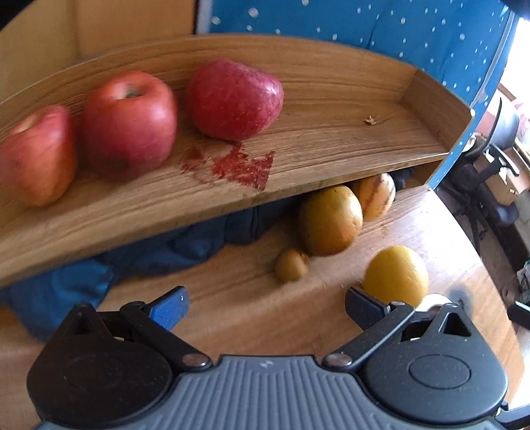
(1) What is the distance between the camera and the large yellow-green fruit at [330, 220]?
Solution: 186mm
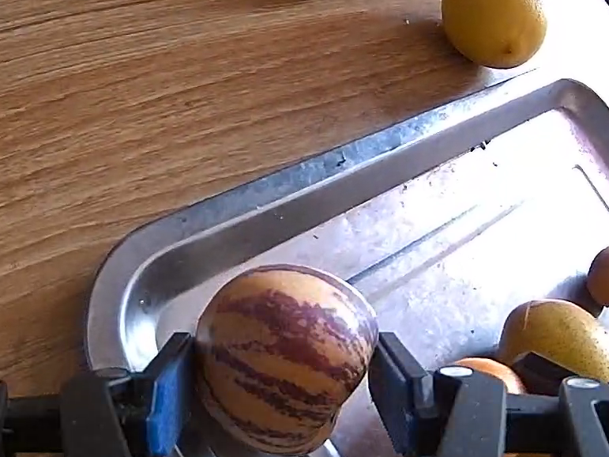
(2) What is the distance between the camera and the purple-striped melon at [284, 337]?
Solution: 125mm
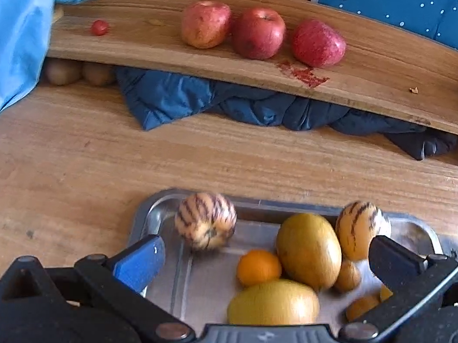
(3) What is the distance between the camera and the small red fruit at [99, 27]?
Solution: 370mm
